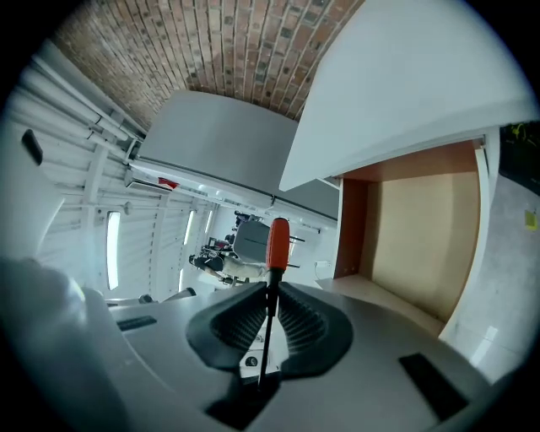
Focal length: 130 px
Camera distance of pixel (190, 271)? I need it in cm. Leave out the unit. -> 469.5
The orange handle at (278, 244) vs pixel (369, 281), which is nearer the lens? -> orange handle at (278, 244)
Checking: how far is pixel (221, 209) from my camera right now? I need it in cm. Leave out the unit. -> 575.1
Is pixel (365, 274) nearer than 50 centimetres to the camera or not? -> yes
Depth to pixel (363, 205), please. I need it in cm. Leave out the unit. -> 31.9
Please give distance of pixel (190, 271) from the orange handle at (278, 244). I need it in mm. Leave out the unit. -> 6092
